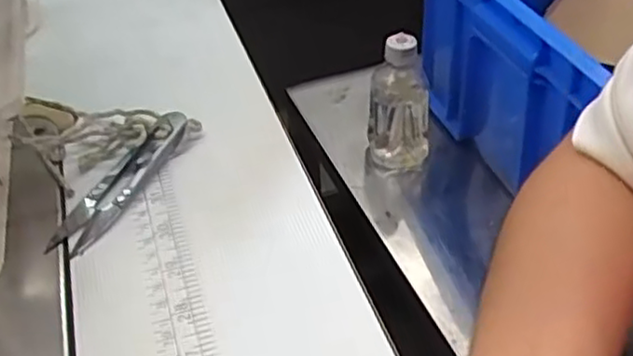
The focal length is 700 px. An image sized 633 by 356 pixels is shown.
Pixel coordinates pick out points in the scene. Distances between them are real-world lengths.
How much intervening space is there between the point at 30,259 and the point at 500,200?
0.49 m

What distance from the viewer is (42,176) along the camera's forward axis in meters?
0.37

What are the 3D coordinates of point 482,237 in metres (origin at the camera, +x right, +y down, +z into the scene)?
(0.160, 0.057, 0.676)

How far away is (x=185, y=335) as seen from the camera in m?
0.28

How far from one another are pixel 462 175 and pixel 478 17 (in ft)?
0.56

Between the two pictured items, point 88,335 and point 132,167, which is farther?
point 132,167

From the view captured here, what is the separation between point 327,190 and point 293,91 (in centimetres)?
20.8

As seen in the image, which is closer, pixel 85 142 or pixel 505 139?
pixel 85 142

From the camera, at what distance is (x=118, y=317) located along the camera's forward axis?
11.59 inches

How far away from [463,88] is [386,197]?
14.2 centimetres

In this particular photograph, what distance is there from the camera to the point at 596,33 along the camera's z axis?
0.73 meters

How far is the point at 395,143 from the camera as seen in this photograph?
0.75m

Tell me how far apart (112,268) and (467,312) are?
0.38m

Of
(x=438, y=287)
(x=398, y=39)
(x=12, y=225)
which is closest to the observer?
(x=12, y=225)

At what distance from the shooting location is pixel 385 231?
689mm

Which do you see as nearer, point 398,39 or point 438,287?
point 438,287

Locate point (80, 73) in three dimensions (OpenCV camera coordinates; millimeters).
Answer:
(-164, -73, 485)

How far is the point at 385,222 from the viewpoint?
27.46 inches

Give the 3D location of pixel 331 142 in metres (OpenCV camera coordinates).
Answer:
(0.017, -0.040, 0.789)

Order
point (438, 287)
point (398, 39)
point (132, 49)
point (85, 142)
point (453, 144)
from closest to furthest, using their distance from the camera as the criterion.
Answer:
point (85, 142)
point (132, 49)
point (438, 287)
point (398, 39)
point (453, 144)

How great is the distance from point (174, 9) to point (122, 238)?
0.779 ft

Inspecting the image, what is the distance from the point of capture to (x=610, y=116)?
0.30 meters

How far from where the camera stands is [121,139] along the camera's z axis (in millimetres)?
378
